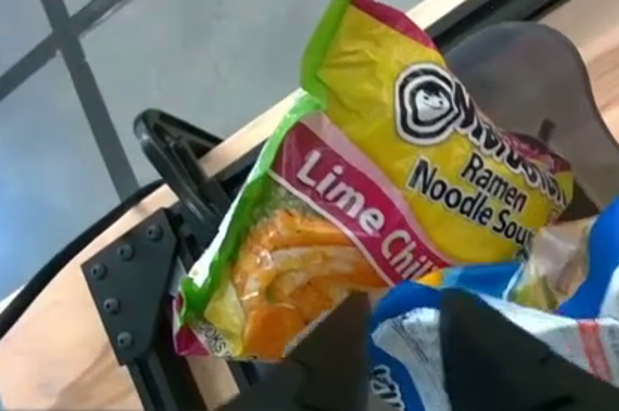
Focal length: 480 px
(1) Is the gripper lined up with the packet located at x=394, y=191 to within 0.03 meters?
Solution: Yes.
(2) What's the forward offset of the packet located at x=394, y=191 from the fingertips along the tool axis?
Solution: 0.028 meters.
